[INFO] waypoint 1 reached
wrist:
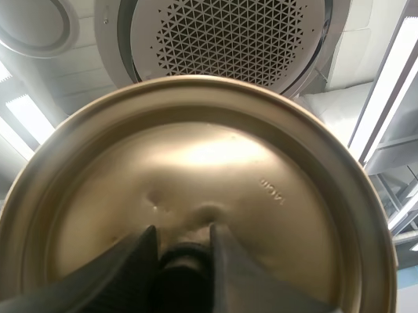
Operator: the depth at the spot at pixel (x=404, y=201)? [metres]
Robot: 2.58
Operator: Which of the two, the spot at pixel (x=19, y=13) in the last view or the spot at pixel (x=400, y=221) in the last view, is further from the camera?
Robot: spot at pixel (x=400, y=221) in the last view
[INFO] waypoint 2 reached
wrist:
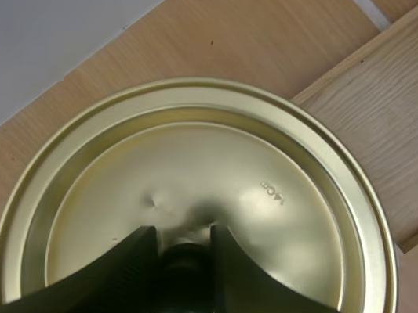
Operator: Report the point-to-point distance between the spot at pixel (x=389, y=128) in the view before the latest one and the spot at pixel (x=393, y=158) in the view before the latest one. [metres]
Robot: 0.38
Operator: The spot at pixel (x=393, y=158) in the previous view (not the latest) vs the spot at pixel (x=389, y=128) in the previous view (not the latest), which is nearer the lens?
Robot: spot at pixel (x=389, y=128) in the previous view (not the latest)
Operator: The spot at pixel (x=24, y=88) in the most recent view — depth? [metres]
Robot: 0.29
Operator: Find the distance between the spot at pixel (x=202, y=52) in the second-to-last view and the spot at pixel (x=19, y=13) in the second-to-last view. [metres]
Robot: 0.56
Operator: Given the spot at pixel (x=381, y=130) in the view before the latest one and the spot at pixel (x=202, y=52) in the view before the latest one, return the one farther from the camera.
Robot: spot at pixel (x=381, y=130) in the view before the latest one
